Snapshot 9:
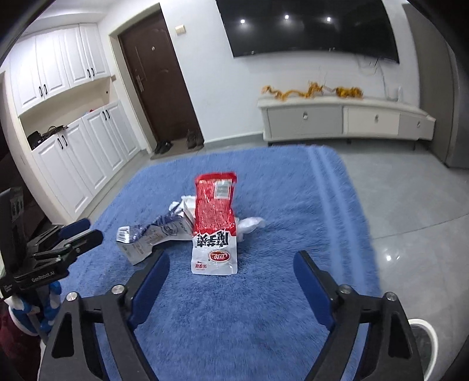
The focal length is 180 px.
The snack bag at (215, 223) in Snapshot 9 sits 22.7 cm from the camera.
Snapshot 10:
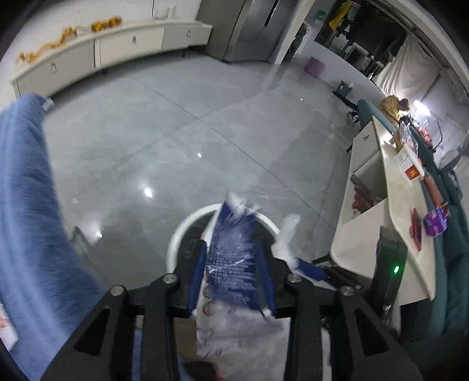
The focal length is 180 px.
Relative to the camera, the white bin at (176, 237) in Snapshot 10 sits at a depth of 31.4 cm.
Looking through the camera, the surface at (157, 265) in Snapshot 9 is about 9.4 cm away.
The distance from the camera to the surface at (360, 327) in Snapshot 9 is 11.2 cm.
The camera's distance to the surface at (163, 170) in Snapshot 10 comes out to 68.1 cm.
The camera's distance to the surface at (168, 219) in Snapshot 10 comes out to 59.2 cm.
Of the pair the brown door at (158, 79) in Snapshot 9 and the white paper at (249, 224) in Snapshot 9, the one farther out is the brown door.
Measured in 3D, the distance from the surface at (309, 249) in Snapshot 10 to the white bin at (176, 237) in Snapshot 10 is 60.6 cm.
